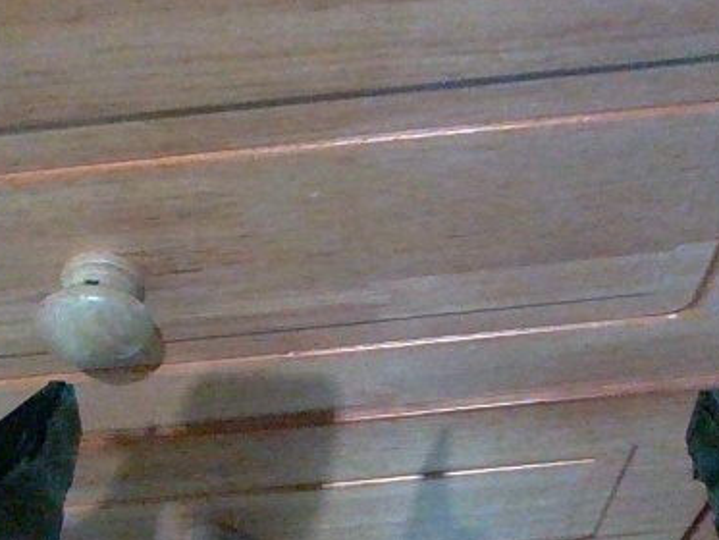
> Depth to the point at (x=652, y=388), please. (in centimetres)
22.2 centimetres
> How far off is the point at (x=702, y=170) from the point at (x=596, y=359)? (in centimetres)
6.8 centimetres
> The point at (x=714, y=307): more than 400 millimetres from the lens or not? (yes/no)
no
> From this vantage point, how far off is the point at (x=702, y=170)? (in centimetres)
15.7 centimetres
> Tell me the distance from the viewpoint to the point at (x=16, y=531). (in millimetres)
82 millimetres
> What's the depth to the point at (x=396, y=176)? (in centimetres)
15.0 centimetres
